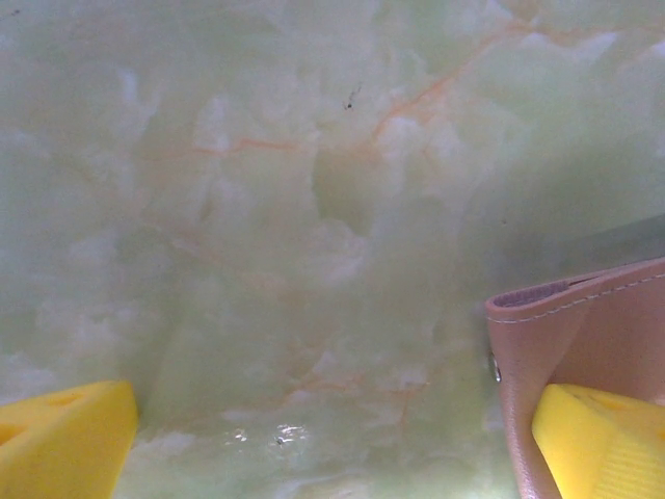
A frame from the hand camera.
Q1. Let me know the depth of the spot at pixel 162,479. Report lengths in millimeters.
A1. 98 millimeters.

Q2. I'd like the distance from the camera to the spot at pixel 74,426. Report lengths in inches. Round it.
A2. 3 inches.

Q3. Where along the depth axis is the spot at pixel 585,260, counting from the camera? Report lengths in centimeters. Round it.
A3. 10 centimeters.

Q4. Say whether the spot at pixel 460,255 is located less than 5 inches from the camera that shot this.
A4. Yes.

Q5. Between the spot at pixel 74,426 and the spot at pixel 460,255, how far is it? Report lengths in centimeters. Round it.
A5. 9 centimeters.

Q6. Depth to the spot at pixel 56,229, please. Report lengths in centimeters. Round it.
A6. 9 centimeters.

